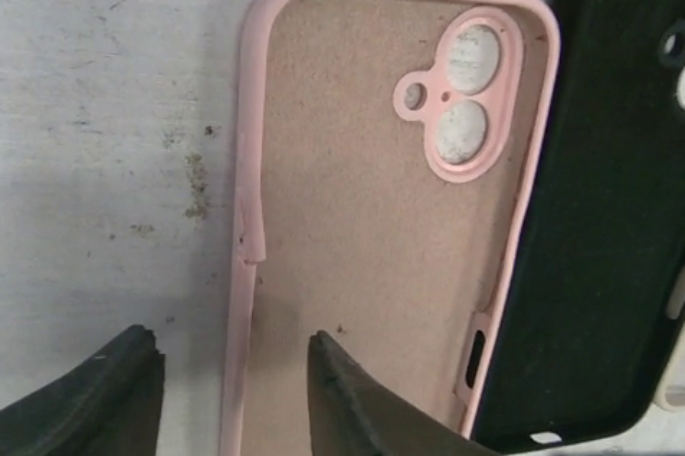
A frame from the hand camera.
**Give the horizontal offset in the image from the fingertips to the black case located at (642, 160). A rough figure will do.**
Right: 12 cm.

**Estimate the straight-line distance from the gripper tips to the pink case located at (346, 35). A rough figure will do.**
8 cm.

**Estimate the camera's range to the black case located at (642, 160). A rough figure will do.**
18 cm.

